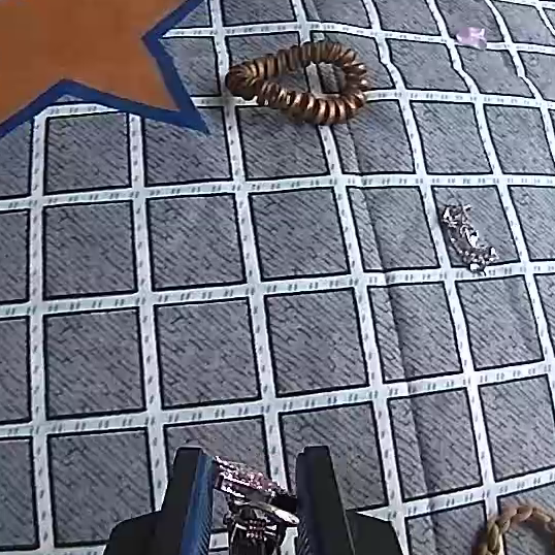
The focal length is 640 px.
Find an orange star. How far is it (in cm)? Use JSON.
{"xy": [78, 28], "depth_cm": 26.6}
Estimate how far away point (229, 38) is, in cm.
27.7
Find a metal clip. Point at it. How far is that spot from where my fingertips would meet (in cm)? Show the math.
Where the fingertips would meet: at (253, 468), depth ≈ 13.1 cm
Metal clip: at (462, 237), depth ≈ 25.5 cm
Ahead = object depth - fingertip depth = 25.5 - 13.1 = 12.4 cm
Right of the fingertips ≈ 8.7 cm
Down from the fingertips ≈ -6.2 cm
Total distance = √(ahead² + right² + down²) = √(12.4² + 8.7² + (-6.2)²) = 16.4 cm
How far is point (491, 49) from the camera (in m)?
0.30
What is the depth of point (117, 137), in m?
0.25
